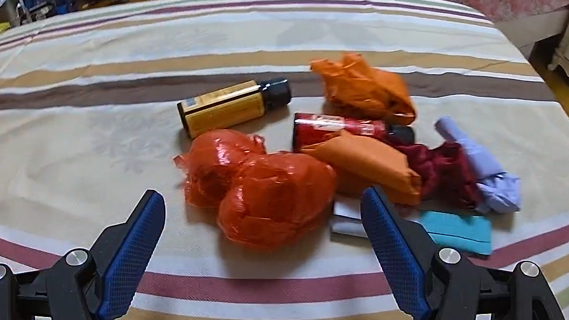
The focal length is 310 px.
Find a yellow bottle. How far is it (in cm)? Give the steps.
Pixel: (230, 108)
Opposite edges: (181, 121), (290, 88)
Size in the image = sqrt((290 - 181)^2 + (121 - 88)^2) = 114 px
Actual size: about 7.1 cm
Depth = focal length * actual size / size in the image = 310 * 7.1 / 114 = 19.3 cm
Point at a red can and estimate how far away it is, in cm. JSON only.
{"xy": [334, 123], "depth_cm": 16.3}
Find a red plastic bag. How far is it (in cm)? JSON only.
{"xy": [263, 184], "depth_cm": 11.9}
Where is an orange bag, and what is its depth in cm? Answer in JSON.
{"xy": [364, 86], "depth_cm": 16.7}
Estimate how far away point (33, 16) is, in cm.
122.2
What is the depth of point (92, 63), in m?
0.264
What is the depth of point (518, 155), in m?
0.165
